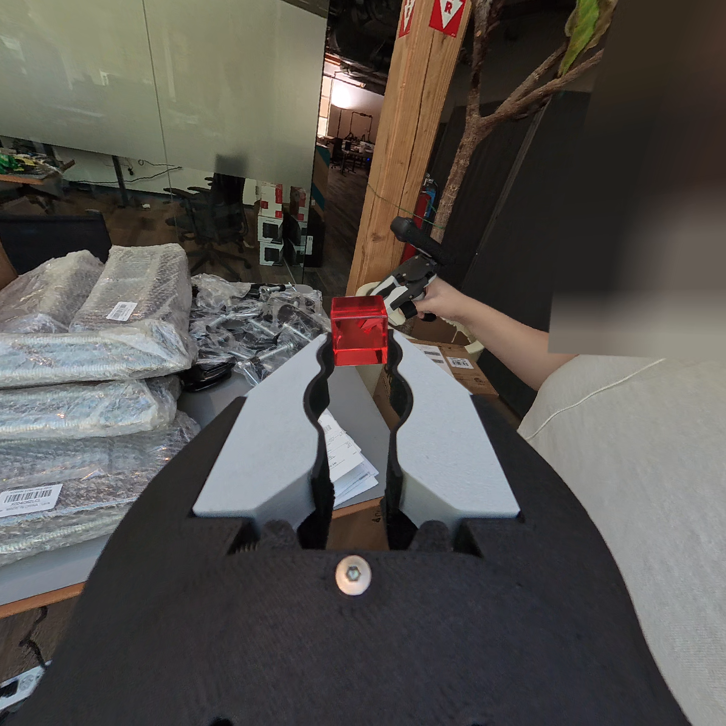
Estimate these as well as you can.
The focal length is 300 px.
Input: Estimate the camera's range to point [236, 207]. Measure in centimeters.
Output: About 266.1 centimeters.
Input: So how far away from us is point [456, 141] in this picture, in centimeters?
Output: About 302.3 centimeters.
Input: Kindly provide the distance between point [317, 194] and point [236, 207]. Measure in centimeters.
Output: About 125.7 centimeters.
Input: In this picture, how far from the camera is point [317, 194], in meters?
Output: About 3.589 meters.
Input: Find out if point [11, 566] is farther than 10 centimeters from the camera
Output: Yes.
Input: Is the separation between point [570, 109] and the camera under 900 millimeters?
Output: No.
